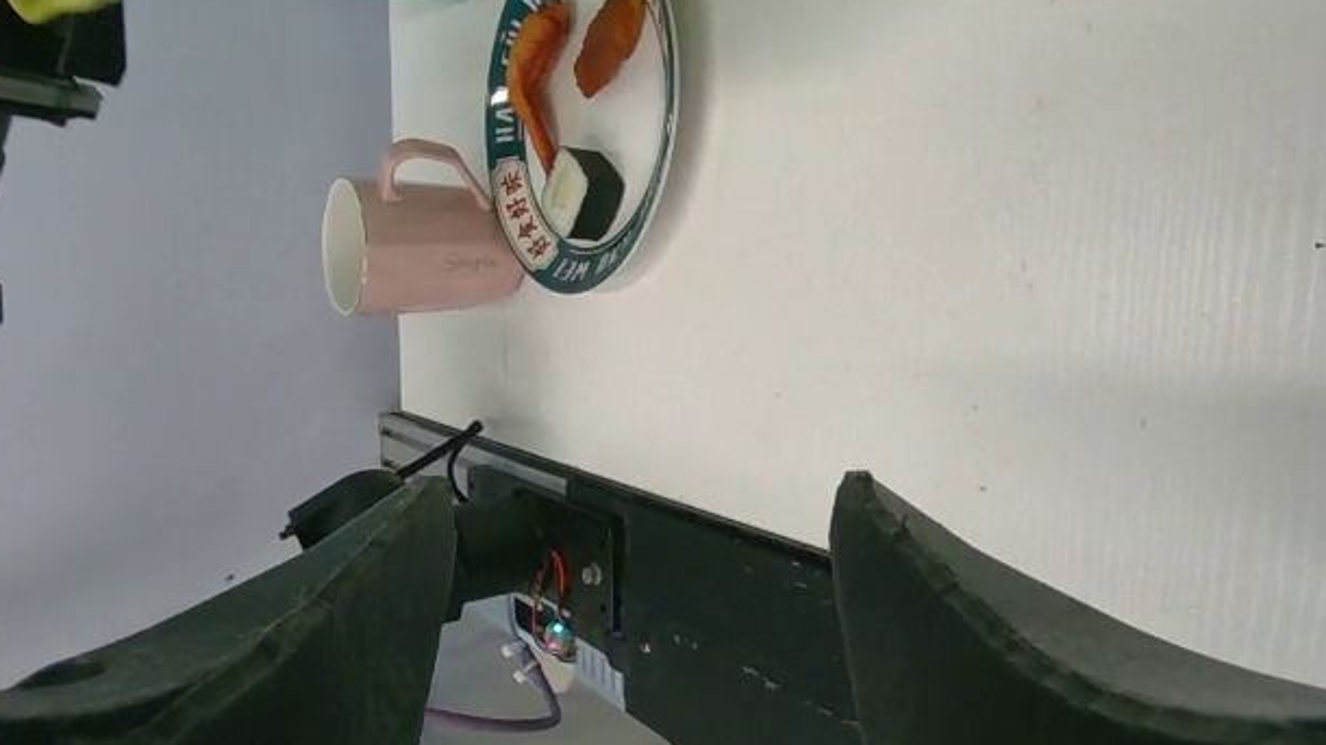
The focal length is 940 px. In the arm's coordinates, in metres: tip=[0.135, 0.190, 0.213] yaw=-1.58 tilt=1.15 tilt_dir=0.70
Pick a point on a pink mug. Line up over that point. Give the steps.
Pink mug: pixel (416, 250)
Where the gripper would land: (1238, 392)
Offset right in the image ≈ -0.410 m
Offset up in the image ≈ 0.045 m
Image right, in the arm's axes = (cos(yaw), sin(yaw)) = (cos(-1.58), sin(-1.58)) = (-0.009, -1.000)
Image up, in the arm's axes = (-sin(yaw), cos(yaw)) = (1.000, -0.009)
Move = offset right × image right + offset up × image up = -0.410 × (-0.009, -1.000) + 0.045 × (1.000, -0.009) = (0.049, 0.410) m
Goal = tip + move = (0.135, 0.190) + (0.049, 0.410) = (0.184, 0.600) m
Length of the move = √(0.049² + 0.410²) = 0.413 m
Lined up before moving (within 0.02 m)? 0.413 ≥ 0.02, so no
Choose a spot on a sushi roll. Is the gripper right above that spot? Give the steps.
Sushi roll: pixel (583, 198)
Where the gripper would land: (1238, 392)
Offset right in the image ≈ -0.308 m
Offset up in the image ≈ 0.071 m
Image right, in the arm's axes = (cos(yaw), sin(yaw)) = (cos(-1.58), sin(-1.58)) = (-0.009, -1.000)
Image up, in the arm's axes = (-sin(yaw), cos(yaw)) = (1.000, -0.009)
Move = offset right × image right + offset up × image up = -0.308 × (-0.009, -1.000) + 0.071 × (1.000, -0.009) = (0.074, 0.307) m
Goal = tip + move = (0.135, 0.190) + (0.074, 0.307) = (0.209, 0.497) m
Length of the move = √(0.074² + 0.307²) = 0.316 m
Lined up (within 0.02 m)? 0.316 ≥ 0.02, so no
